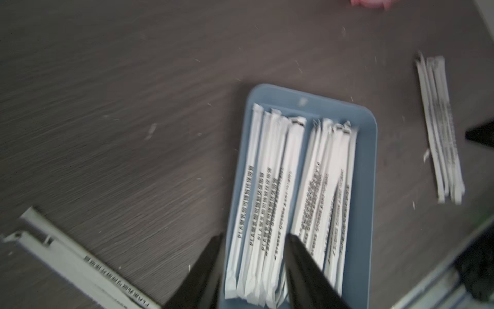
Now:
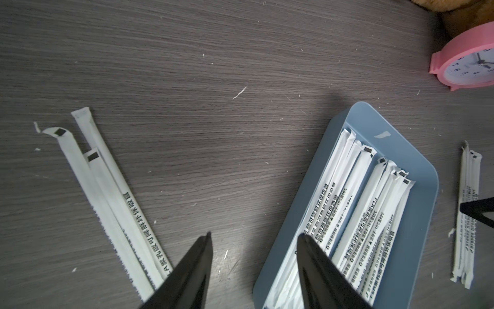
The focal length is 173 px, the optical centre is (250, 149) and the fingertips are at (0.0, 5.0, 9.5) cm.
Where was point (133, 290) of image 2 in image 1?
out of view
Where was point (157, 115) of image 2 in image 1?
[87, 186]
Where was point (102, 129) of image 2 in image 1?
[50, 216]
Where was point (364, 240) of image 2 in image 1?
[316, 206]
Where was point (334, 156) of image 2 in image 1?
[260, 144]
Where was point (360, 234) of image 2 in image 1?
[311, 203]
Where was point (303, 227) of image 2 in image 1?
[251, 219]
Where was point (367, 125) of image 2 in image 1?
[283, 100]
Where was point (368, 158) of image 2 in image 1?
[297, 129]
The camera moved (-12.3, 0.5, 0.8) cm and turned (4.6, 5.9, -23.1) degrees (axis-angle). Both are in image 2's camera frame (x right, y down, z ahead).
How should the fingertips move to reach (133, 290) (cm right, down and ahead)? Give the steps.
In image 1: out of view, so can't triangulate
Depth: about 15.8 cm
Right of the camera: about -10.8 cm
Down from the camera: about 12.1 cm
Offset = (right, down, depth) - fingertips = (-10.8, 12.1, 15.8) - (0.0, 5.0, 9.5) = (-10.8, 7.1, 6.3) cm
Would the fingertips close on that exact spot? no
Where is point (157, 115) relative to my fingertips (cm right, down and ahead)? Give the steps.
In image 1: (87, 186)
Lens distortion: small
With the camera's turn undone = (87, 186) rotated by (-4.6, -5.9, 23.1) degrees = (44, 126)
Parallax in x = 44 - 157 = -113 px
Pixels from centre = 44 - 250 = -206 px
Depth = (focal length * move right - pixels from centre * move ahead) / parallax = (173 * (-12.3) - (-206) * 0.8) / (-113) = (-2127.9 - (-164.8)) / (-113) = -1963.1 / (-113) = 17.4 cm
Right of the camera: about -9.4 cm
Down from the camera: about -3.2 cm
Offset = (right, down, depth) - fingertips = (-9.4, -3.2, 17.4) - (0.0, 5.0, 9.5) = (-9.4, -8.2, 7.9) cm
Would the fingertips close on that exact spot? no
